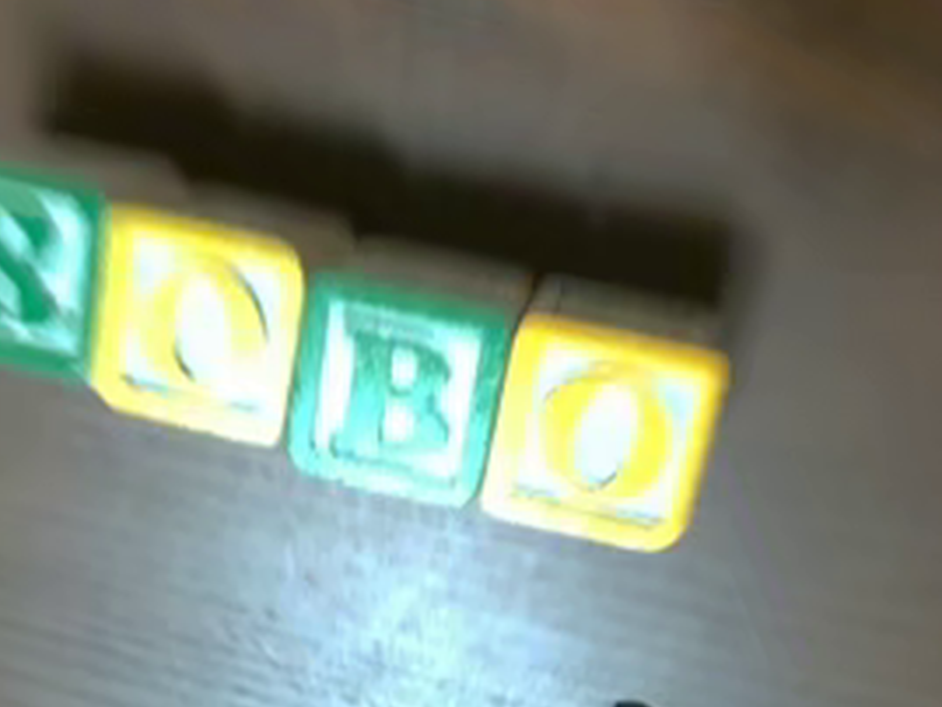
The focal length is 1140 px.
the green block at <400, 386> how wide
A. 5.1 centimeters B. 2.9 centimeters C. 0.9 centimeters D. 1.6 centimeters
B.
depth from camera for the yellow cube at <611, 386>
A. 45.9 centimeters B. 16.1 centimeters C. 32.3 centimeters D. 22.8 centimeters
B.
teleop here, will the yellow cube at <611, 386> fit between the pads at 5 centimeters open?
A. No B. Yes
B.
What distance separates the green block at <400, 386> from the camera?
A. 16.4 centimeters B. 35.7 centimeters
A.
